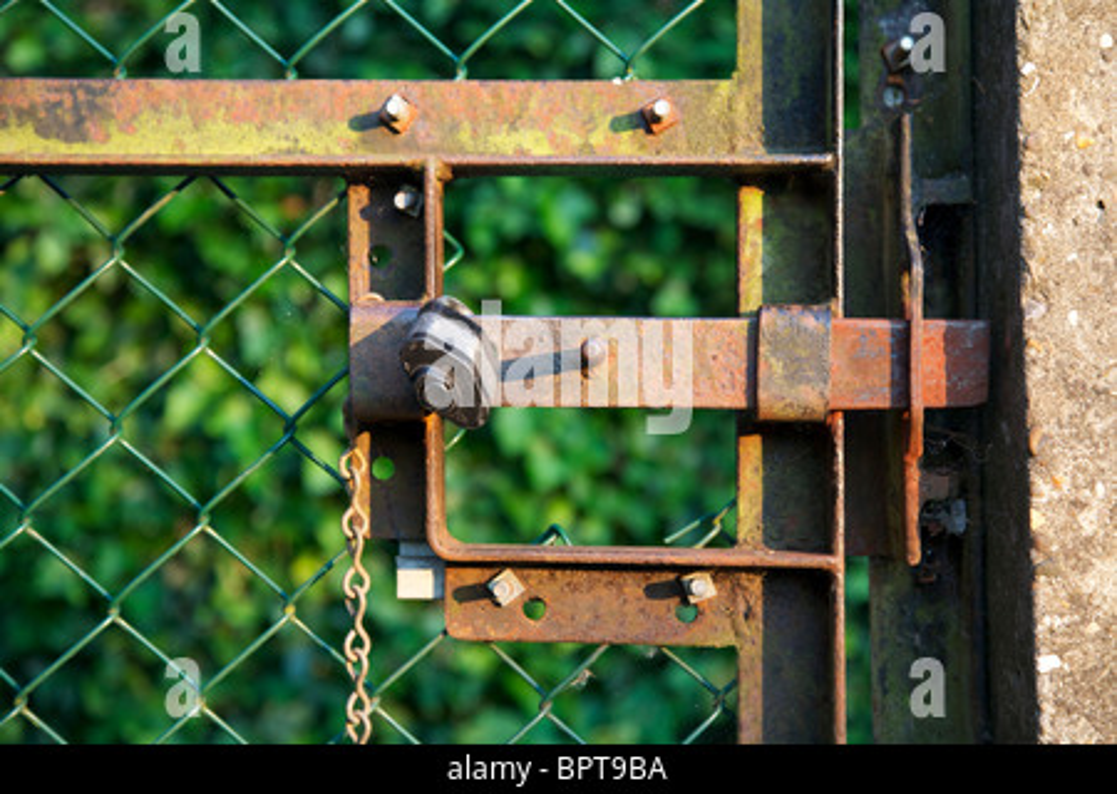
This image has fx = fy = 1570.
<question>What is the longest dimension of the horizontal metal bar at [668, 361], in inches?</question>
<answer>Approximately 10.1 inches.</answer>
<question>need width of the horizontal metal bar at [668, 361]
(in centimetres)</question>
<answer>Approximately 3.4 centimetres.</answer>
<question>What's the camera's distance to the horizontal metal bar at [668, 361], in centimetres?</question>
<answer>Approximately 63.3 centimetres.</answer>
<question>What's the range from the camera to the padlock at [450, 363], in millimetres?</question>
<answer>Approximately 605 millimetres.</answer>
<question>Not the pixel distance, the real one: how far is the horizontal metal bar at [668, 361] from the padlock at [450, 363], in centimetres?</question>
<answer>Approximately 9.1 centimetres.</answer>
